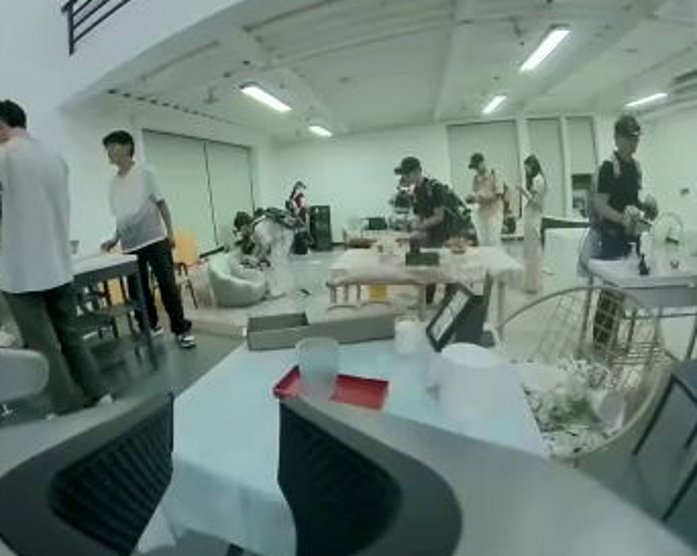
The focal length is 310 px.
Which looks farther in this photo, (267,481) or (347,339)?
(347,339)

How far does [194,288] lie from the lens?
3781 mm

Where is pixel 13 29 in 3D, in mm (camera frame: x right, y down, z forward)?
(-2992, -2516, 1206)

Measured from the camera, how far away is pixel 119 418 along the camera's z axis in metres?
0.069

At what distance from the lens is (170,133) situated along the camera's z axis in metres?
3.704

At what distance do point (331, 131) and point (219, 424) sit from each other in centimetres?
571.0

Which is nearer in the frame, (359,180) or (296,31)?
(296,31)

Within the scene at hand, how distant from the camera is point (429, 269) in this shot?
2128mm

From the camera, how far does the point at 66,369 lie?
38.29 inches

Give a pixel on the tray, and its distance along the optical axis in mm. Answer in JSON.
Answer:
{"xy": [345, 390], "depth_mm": 588}

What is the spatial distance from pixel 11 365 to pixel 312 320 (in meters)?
0.683

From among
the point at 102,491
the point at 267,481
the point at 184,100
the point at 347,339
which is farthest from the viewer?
the point at 184,100

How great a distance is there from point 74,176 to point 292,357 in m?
3.379

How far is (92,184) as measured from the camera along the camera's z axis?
2512 mm

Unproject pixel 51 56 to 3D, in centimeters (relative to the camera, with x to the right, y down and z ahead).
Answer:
(-287.2, -240.2, 170.3)

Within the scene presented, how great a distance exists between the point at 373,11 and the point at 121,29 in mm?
2187

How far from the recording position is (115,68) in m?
1.702

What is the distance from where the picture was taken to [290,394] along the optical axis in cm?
55.6
